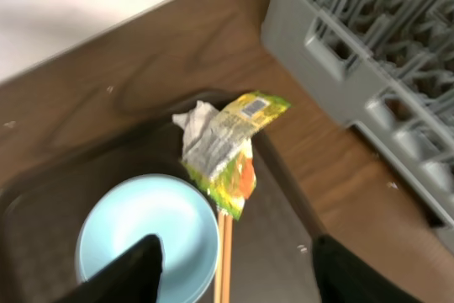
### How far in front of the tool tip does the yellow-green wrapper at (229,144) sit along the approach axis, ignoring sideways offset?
17.0 centimetres

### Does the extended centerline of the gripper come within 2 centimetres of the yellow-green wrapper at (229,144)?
nope

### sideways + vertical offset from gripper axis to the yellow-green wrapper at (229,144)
left: 0.9 centimetres, then down: 3.8 centimetres

